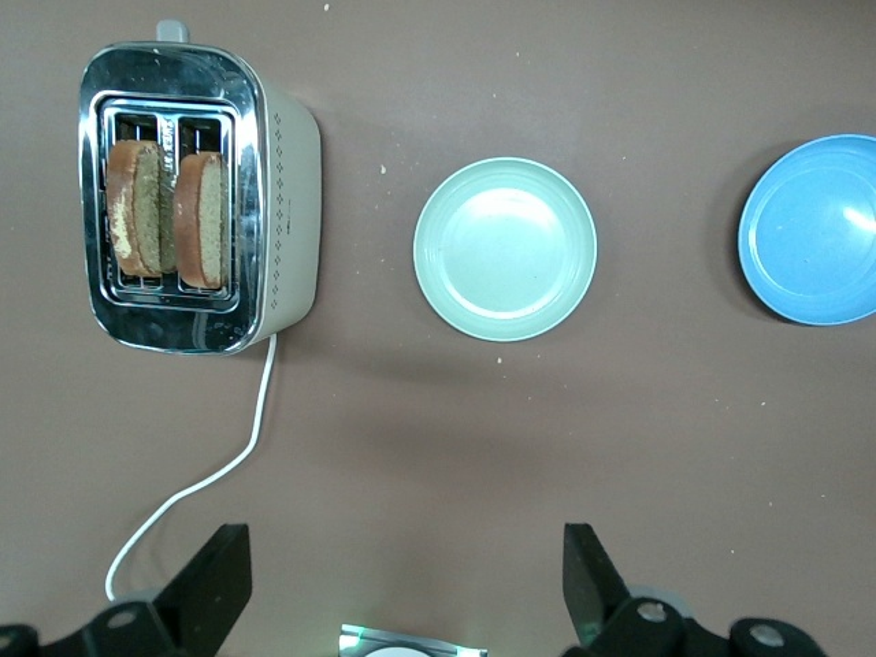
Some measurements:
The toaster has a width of 21.7 centimetres.
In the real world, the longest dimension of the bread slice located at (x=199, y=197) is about 10.0 centimetres.
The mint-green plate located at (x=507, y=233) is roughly 19.8 centimetres across.
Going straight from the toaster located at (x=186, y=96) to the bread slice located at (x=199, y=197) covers 9.0 centimetres.
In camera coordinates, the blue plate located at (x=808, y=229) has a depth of 56.9 centimetres.
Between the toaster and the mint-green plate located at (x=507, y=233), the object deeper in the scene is the mint-green plate.
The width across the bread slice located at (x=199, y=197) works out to 4.1 centimetres.
